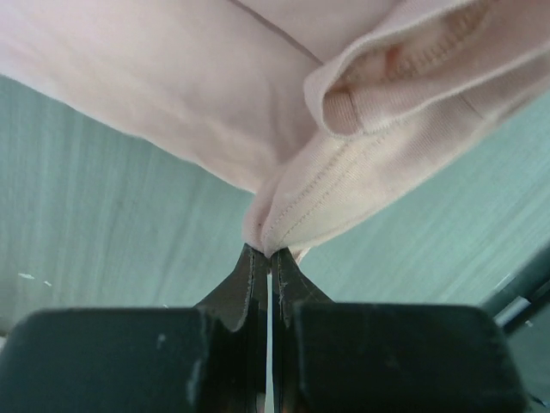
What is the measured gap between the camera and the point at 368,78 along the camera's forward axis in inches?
5.71

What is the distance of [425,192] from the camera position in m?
0.21

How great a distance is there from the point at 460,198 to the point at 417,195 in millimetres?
27

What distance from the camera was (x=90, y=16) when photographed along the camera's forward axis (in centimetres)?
16.8

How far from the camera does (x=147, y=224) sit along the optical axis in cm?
24.3

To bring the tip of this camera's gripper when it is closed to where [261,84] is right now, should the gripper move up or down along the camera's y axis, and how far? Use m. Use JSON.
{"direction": "up", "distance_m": 0.085}

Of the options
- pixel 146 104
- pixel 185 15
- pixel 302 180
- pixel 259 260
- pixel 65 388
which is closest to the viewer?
pixel 65 388

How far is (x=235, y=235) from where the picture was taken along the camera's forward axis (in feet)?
0.79

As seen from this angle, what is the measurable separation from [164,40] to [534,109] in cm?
20.3

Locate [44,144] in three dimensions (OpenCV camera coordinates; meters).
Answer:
(-0.152, -0.042, 0.219)

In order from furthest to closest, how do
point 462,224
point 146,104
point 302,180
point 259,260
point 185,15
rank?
point 462,224 > point 146,104 > point 185,15 > point 302,180 > point 259,260

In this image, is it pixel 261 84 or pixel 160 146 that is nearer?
pixel 261 84

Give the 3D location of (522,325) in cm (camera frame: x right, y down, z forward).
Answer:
(19.3, 9.2, 26.1)

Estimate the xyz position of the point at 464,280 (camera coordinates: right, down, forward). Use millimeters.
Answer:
(137, 52, 244)

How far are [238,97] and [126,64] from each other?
62mm

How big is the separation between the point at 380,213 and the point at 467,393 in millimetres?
200

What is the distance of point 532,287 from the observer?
0.855ft

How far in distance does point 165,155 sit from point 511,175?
215mm

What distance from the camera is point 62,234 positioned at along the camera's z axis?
0.25 m

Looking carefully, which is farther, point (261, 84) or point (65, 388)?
point (261, 84)

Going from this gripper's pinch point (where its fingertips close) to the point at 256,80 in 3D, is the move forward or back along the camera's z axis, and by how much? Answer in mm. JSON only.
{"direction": "forward", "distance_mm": 32}

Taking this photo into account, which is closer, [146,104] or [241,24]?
[241,24]

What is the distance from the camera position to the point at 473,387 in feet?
0.10

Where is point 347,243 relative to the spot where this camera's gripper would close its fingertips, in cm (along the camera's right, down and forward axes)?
(5.4, 0.7, 8.7)

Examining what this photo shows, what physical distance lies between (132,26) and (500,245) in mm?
261

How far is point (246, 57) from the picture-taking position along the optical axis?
0.18 meters

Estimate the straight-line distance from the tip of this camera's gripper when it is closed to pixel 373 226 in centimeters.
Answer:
10.5
